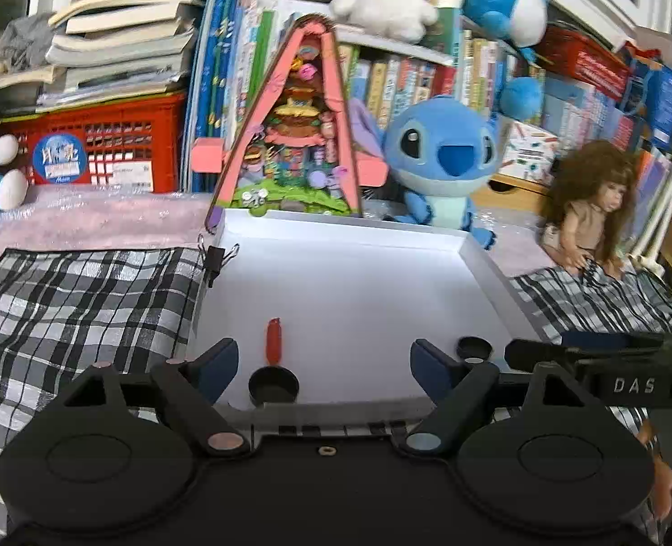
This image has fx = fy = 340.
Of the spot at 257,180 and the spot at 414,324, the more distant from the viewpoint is the spot at 257,180.
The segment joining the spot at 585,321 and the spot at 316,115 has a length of 417 mm.
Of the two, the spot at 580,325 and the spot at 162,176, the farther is the spot at 162,176.
